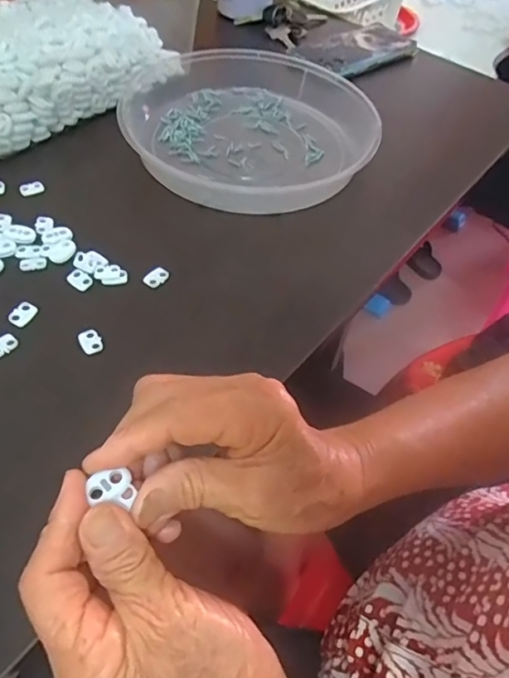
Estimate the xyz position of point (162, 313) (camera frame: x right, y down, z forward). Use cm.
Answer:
(-6.6, -1.8, 37.3)

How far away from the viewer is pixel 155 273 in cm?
38.9

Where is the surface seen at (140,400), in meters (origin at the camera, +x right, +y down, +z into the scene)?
(-0.053, 0.029, 0.241)

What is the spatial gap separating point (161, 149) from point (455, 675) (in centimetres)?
45.4

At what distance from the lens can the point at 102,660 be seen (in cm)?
18.8

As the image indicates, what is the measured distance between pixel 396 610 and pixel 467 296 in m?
1.30

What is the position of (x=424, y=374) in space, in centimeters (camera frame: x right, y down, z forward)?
(24.5, 5.1, 75.1)

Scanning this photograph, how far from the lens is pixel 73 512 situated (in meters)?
0.21

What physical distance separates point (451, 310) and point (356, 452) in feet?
4.25

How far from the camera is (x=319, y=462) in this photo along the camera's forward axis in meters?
0.23

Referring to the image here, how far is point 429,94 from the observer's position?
688mm

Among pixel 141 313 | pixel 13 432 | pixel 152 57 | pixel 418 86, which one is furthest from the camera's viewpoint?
pixel 418 86

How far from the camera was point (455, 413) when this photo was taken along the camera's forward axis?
29.2 centimetres

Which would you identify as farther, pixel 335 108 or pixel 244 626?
pixel 335 108

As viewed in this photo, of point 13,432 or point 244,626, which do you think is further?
point 13,432

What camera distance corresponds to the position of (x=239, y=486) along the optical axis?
223 millimetres

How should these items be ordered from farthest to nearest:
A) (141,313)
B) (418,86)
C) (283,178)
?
1. (418,86)
2. (283,178)
3. (141,313)

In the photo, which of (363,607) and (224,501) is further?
(363,607)

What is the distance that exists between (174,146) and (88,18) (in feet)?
0.67

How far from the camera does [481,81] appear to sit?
25.78 inches

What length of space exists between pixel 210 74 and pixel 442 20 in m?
0.72

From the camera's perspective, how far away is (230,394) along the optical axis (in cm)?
22.2

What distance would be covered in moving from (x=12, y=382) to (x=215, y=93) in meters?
0.39
